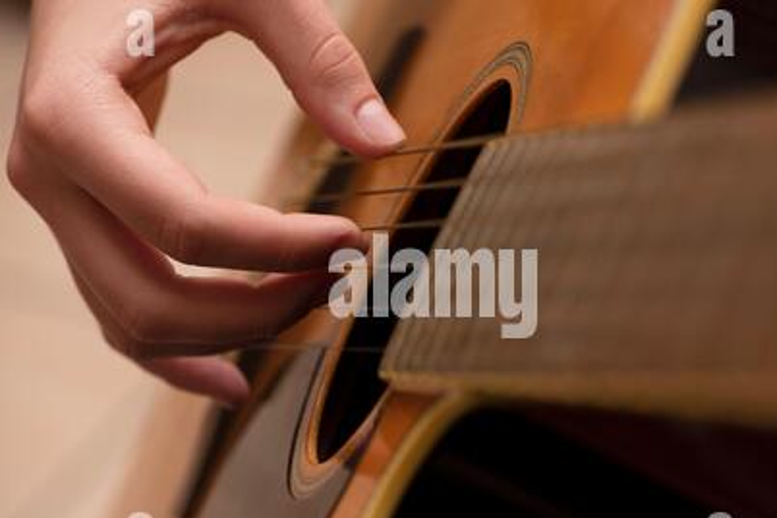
**Question:** how long the guitar soundhole is?
**Answer:** It's 9.8 centimetres long.

**Question:** Distance of the guitar soundhole from the lens?
**Answer:** It's 41.0 centimetres away.

